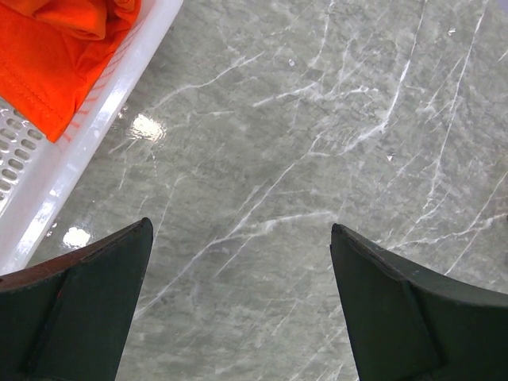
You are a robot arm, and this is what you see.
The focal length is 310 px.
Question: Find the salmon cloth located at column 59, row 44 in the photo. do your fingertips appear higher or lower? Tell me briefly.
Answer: The fingertips are lower in the photo.

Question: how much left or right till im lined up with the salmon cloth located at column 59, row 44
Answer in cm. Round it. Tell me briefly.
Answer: Probably 15 centimetres to the left.

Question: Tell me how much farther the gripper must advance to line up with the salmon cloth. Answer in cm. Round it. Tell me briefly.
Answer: About 17 centimetres, forward only.

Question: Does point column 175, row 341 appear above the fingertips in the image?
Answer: No.

